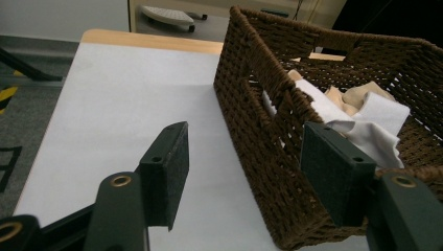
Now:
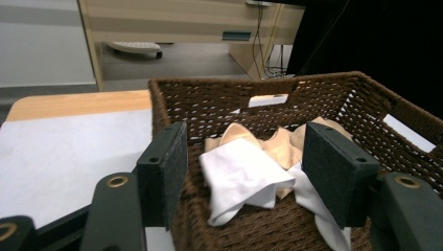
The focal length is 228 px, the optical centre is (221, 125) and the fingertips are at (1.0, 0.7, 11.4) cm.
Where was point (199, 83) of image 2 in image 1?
[273, 20]
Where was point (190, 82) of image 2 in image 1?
[266, 17]
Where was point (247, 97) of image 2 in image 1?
[310, 46]
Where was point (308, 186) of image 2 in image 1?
[366, 134]
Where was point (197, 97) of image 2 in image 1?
[267, 36]
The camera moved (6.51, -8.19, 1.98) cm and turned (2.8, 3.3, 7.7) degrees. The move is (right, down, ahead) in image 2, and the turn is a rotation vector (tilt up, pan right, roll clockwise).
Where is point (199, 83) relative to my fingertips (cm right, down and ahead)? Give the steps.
Match in image 1: (273, 20)
Lens distortion: small
Without the rotation = (273, 20) rotated by (-2.8, -3.3, -7.7) degrees = (245, 29)
Parallax in y = 29 - 83 = -54 px
Pixels from centre = 29 - 125 = -96 px
Depth = (focal length * move down - pixels from centre * move ahead) / parallax = (228 * (-8.19) - (-96) * 1.98) / (-54) = (-1867.32 - (-190.08)) / (-54) = -1677.24 / (-54) = 31.1 cm
Right of the camera = (x - centre x) * depth / focal length = (199 - 221) * 31.1 / 228 = -3.0 cm
Down from the camera = (y - centre y) * depth / focal length = (83 - 125) * 31.1 / 228 = -5.7 cm
Offset = (right, down, depth) - fingertips = (-3.0, -5.7, 31.1) - (1.0, 0.7, 11.4) = (-4.0, -6.4, 19.7) cm
Would closing now pinch that exact spot? no
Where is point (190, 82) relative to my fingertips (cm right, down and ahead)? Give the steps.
Match in image 1: (266, 17)
Lens distortion: small
Without the rotation = (266, 17) rotated by (-2.8, -3.3, -7.7) degrees = (238, 27)
Parallax in y = 27 - 82 = -55 px
Pixels from centre = 27 - 125 = -98 px
Depth = (focal length * move down - pixels from centre * move ahead) / parallax = (228 * (-8.19) - (-98) * 1.98) / (-55) = (-1867.32 - (-194.04)) / (-55) = -1673.28 / (-55) = 30.4 cm
Right of the camera ≈ -4.2 cm
Down from the camera ≈ -5.9 cm
Offset = (right, down, depth) - fingertips = (-4.2, -5.9, 30.4) - (1.0, 0.7, 11.4) = (-5.2, -6.6, 19.0) cm
Would closing now pinch that exact spot? no
